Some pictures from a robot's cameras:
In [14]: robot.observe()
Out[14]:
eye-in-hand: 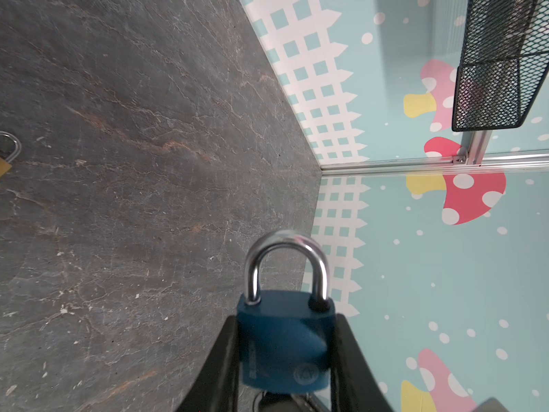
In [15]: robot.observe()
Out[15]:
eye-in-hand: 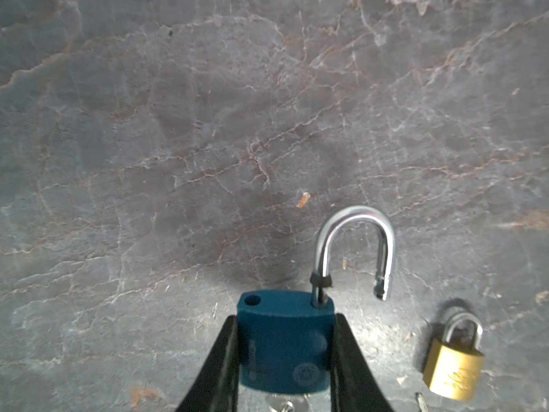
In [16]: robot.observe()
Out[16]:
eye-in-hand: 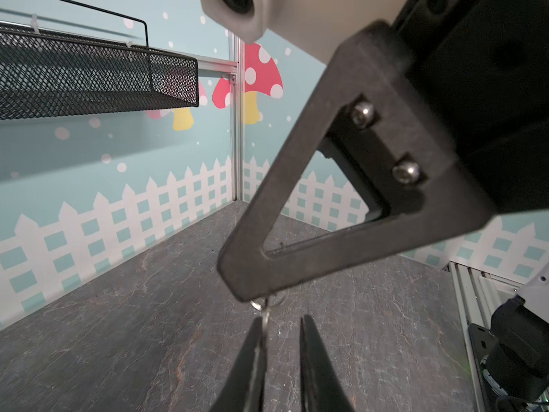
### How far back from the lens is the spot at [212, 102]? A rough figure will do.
roughly 0.73m

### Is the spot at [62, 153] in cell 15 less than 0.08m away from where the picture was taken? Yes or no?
no

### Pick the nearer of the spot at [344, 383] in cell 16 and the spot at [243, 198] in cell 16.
the spot at [344, 383] in cell 16

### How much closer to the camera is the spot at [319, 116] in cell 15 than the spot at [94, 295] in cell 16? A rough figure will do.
0.36m

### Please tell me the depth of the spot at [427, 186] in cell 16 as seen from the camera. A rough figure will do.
roughly 0.06m

